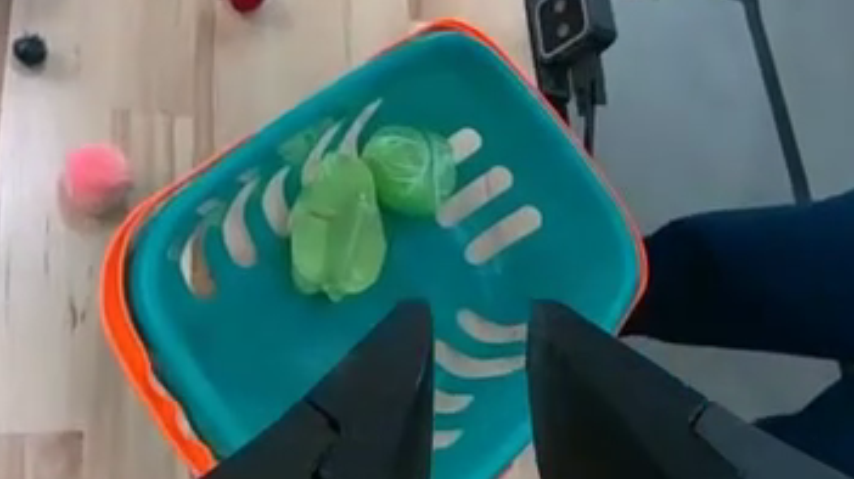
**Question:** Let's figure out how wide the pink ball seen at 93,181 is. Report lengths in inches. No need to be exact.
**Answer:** 1 inch

